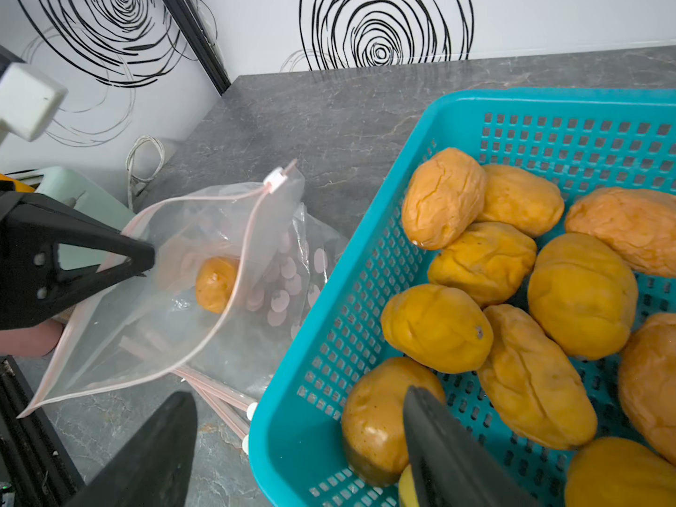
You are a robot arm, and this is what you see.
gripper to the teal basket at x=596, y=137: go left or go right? right
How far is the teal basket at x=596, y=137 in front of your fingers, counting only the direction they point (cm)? 19.7 cm
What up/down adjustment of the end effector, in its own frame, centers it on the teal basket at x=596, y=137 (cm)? up 3.3 cm
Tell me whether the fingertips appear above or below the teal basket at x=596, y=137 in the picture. below
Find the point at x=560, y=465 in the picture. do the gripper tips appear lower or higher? higher
